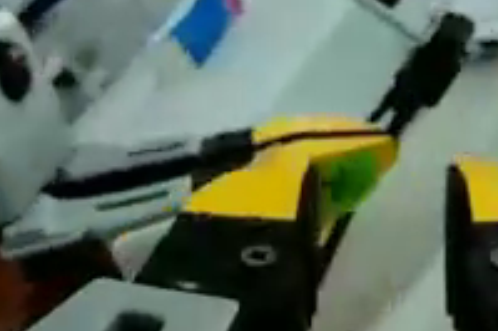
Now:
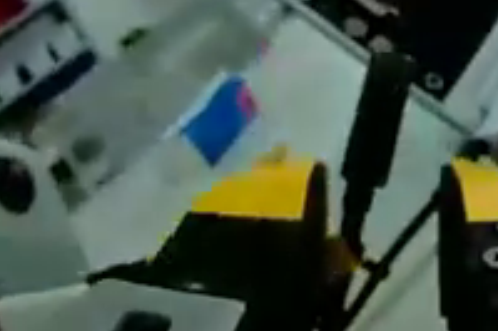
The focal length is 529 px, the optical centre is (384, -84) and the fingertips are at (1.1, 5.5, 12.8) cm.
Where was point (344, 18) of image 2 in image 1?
out of view
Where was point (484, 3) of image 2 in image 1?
out of view
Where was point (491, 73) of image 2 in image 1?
out of view
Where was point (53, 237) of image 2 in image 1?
[56, 150]
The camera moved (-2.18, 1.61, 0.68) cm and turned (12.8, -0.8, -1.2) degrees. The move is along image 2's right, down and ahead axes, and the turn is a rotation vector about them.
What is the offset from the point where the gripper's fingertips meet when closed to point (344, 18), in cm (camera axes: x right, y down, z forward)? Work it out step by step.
Same point in image 1: out of view, so can't triangulate
Depth by eye ≈ 27.0 cm
Right of the camera = (x − centre x) × depth ÷ focal length = (344 − 384) × 27.0 ÷ 529 = -2.0 cm
Down from the camera = (y − centre y) × depth ÷ focal length = (18 − (-84)) × 27.0 ÷ 529 = 5.2 cm
Offset = (right, down, depth) − fingertips = (-2.0, 5.2, 27.0) − (1.1, 5.5, 12.8) = (-3.1, -0.3, 14.2) cm
Would the fingertips close on that exact spot? no
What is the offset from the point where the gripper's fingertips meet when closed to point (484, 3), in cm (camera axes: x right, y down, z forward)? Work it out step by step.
Same point in image 1: out of view, so can't triangulate
Depth by eye ≈ 30.9 cm
Right of the camera = (x − centre x) × depth ÷ focal length = (484 − 384) × 30.9 ÷ 529 = 5.8 cm
Down from the camera = (y − centre y) × depth ÷ focal length = (3 − (-84)) × 30.9 ÷ 529 = 5.1 cm
Offset = (right, down, depth) − fingertips = (5.8, 5.1, 30.9) − (1.1, 5.5, 12.8) = (4.7, -0.4, 18.1) cm
Would the fingertips close on that exact spot? no
